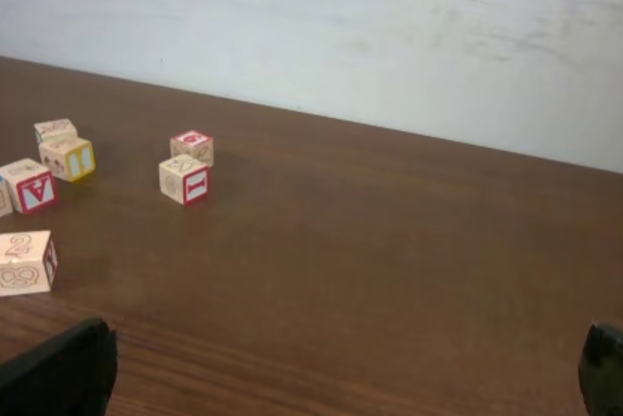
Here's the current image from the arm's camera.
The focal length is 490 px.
Which side of the image centre is crowded by the square-set tan block seen at (24, 261), left or right?
A: left
B: right
A
Gust hitting the square-set tan block seen at (24, 261) on its centre-facing side: would it move right or left in the photo?
A: right
B: left
B
